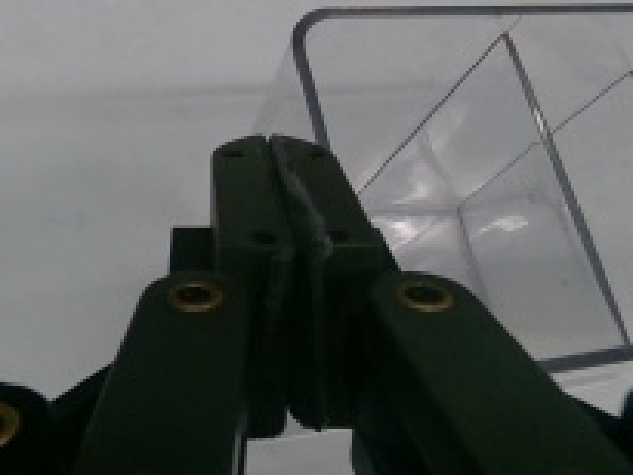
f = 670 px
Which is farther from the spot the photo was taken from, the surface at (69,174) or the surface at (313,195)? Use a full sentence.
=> Of the two, the surface at (69,174) and the surface at (313,195), the farther is the surface at (69,174).
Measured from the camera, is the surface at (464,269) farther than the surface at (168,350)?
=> yes
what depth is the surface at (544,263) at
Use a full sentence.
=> The surface at (544,263) appears at a camera distance of 235 millimetres.
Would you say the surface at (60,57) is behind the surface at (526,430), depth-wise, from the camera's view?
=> yes
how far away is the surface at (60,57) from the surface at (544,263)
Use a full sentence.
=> As the crow flies, the surface at (544,263) to the surface at (60,57) is 173 millimetres.
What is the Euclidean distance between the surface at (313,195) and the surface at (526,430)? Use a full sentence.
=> The actual distance between the surface at (313,195) and the surface at (526,430) is close to 47 millimetres.
